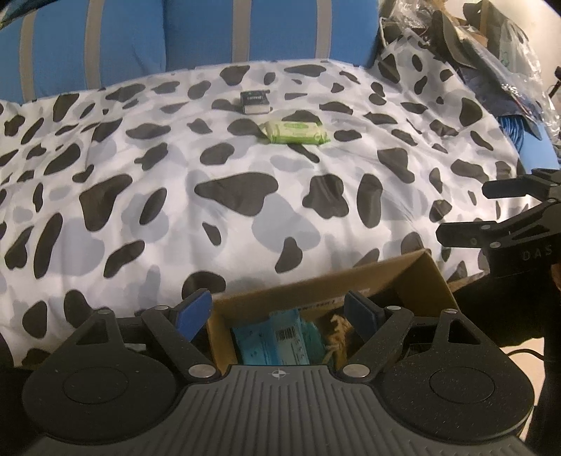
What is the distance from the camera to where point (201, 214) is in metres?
0.305

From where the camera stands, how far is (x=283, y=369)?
0.061 m

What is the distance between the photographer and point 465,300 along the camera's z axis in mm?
354

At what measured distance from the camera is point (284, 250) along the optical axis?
12.00 inches

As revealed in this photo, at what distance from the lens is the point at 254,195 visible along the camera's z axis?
0.334 meters

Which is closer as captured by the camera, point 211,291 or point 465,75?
point 211,291

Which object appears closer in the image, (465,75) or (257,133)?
(257,133)

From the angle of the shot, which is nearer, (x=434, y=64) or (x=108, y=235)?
(x=108, y=235)

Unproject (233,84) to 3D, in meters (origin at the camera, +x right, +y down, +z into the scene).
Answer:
(-0.107, -0.356, 0.539)

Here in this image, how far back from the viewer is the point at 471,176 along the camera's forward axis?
0.400 meters

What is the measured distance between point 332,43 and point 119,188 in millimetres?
648

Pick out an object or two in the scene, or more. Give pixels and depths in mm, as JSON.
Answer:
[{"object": "box", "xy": [431, 277], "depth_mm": 277}]

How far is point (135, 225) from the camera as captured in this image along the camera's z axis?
0.922 ft

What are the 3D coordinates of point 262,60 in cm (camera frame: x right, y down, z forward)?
(-4.3, -45.6, 57.6)

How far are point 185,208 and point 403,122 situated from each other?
1.573 ft

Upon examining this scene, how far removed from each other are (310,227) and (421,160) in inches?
10.74

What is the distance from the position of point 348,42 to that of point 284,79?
25.3 cm

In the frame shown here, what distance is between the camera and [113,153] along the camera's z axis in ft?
1.158
